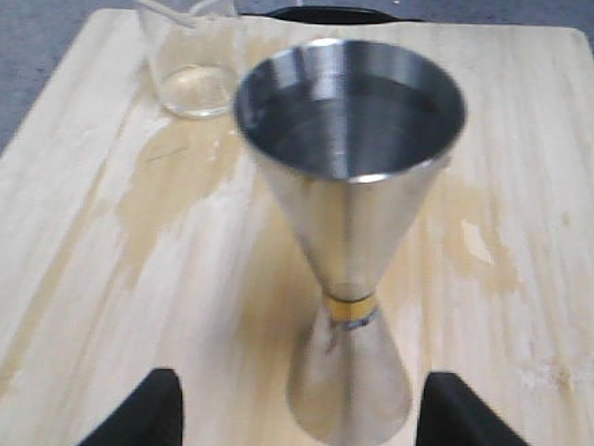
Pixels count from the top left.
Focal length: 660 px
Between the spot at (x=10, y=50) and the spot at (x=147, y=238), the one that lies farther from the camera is the spot at (x=10, y=50).
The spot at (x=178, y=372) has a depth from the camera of 8.9 inches.
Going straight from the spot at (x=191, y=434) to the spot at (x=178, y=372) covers 1.0 inches.
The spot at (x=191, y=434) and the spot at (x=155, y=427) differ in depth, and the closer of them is the spot at (x=155, y=427).
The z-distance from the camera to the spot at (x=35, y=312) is 9.6 inches.
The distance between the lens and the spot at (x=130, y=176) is 11.7 inches.
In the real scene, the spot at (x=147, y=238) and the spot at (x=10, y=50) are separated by 8.3 inches, point to point.
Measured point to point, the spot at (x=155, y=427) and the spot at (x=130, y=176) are 8.4 inches apart.
